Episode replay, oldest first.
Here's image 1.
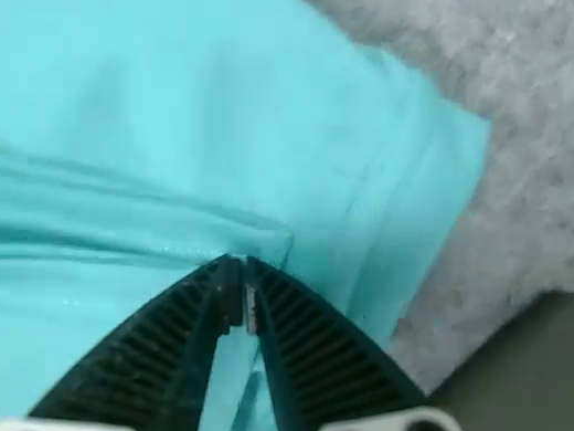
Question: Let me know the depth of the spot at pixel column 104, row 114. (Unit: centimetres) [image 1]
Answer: ~11.4 cm.

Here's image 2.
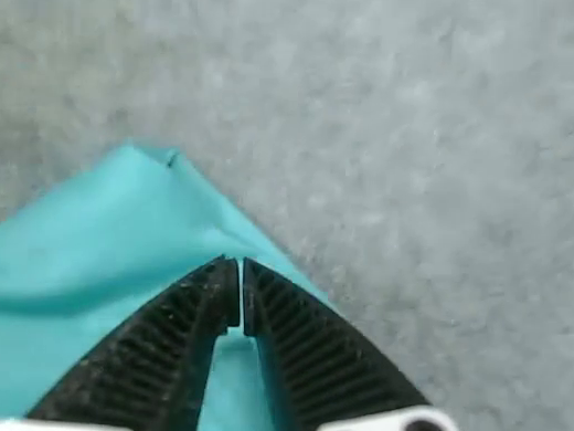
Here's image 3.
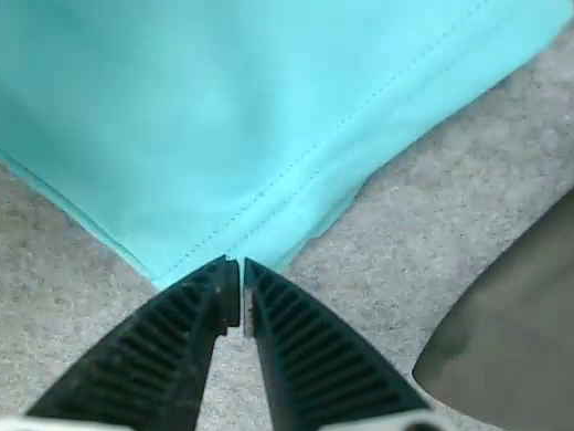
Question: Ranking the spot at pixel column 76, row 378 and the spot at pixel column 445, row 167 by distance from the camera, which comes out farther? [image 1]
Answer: The spot at pixel column 445, row 167.

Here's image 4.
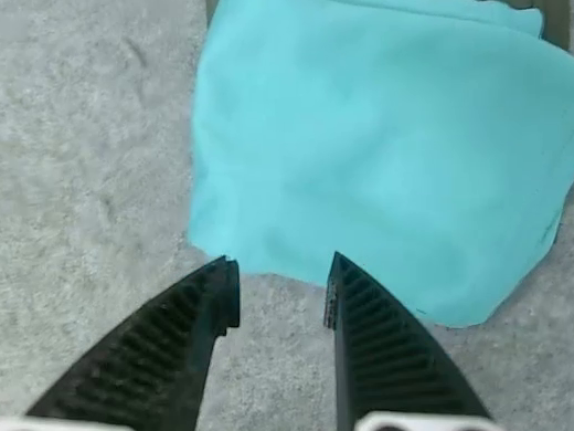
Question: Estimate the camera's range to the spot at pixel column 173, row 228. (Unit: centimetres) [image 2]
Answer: ~16.4 cm.

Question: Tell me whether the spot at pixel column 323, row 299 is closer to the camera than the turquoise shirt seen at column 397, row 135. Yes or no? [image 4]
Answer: No.

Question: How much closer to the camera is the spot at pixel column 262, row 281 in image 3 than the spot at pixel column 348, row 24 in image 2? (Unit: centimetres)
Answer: 7.0 cm.

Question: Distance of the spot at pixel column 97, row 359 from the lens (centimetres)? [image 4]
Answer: ~9.3 cm.

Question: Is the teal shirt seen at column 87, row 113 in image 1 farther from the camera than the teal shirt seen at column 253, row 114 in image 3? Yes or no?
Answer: No.

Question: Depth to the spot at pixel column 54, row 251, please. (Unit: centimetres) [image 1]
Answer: ~12.3 cm.

